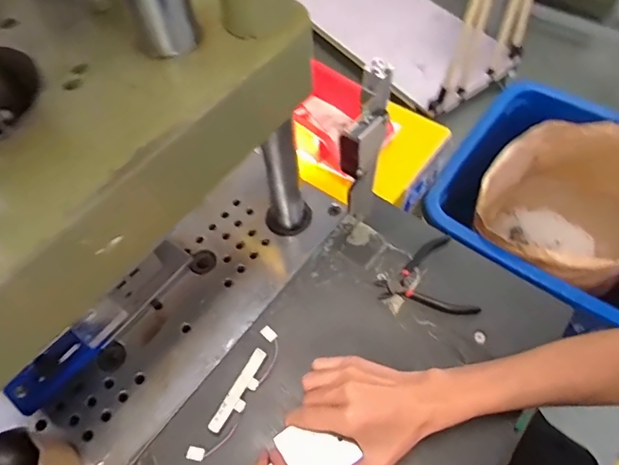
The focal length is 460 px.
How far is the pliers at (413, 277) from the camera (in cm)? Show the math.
Opposite edges: (375, 282), (481, 310)
Physical size across the line of sight ≈ 13.5 cm
Size in pixels = √((481 - 375)² + (310 - 282)²) = 110 px
Depth = focal length · physical size / size in pixels = 460 · 13.5 / 110 = 56.5 cm
